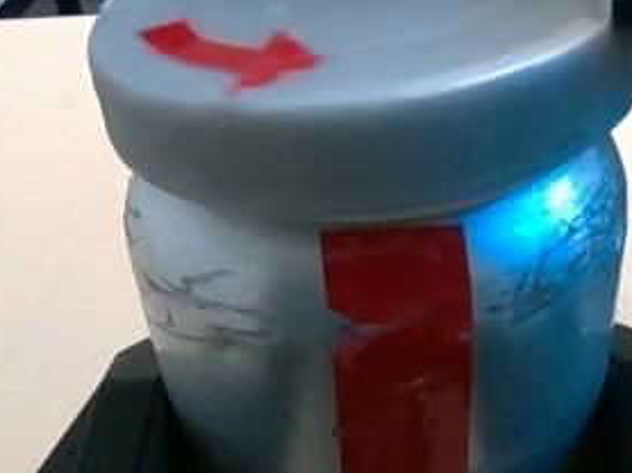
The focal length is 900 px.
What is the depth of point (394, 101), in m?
0.07
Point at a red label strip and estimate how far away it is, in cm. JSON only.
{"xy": [255, 69], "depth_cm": 7.9}
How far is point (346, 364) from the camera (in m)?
0.08
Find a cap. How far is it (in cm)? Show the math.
Pixel: (401, 60)
Edge pixels: (100, 99), (623, 34)
Size in pixels = √((623 − 100)² + (99 − 34)²) = 527 px
Actual size ≈ 4.8 cm
Depth = focal length × actual size / size in pixels = 900 × 4.8 / 527 = 8.2 cm
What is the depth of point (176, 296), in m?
0.09
